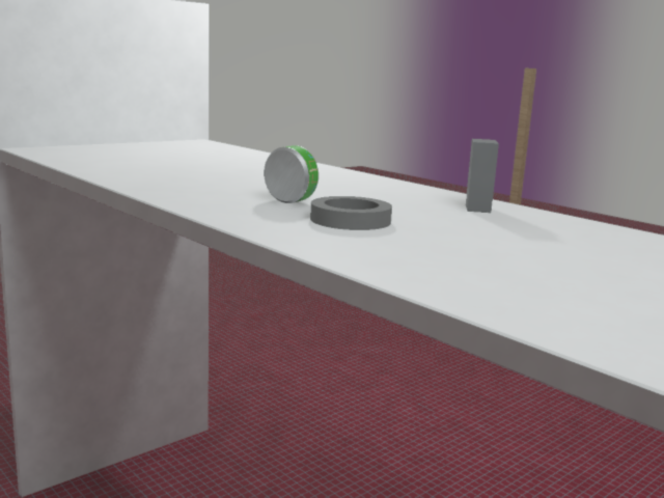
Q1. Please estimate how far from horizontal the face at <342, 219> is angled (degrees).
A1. approximately 90 deg

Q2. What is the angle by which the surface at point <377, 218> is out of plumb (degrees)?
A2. approximately 0 deg

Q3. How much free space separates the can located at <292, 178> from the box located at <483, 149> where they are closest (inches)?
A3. approximately 9.0 inches

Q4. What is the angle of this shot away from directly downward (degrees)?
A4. approximately 75 deg

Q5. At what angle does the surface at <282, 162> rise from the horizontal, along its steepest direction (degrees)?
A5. approximately 90 deg

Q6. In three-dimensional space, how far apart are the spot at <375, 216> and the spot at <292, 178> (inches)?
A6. approximately 7.1 inches

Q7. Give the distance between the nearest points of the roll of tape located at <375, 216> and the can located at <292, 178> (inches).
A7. approximately 1.8 inches

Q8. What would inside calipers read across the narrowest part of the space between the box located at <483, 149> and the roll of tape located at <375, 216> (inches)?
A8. approximately 5.9 inches

